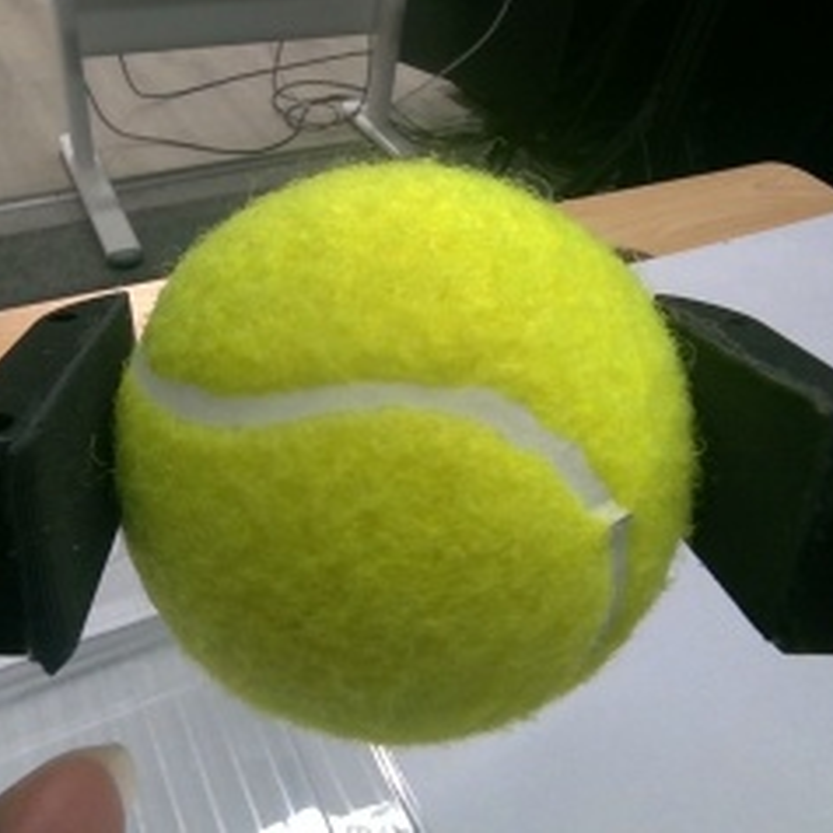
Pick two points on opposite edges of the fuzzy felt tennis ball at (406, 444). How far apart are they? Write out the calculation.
Physical size ≈ 6.6 cm
Edge pixels: (406, 162), (406, 743)
Size in the image = 743 - 162 = 581 px
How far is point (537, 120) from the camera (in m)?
1.861
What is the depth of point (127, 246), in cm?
154.2
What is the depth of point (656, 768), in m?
0.245
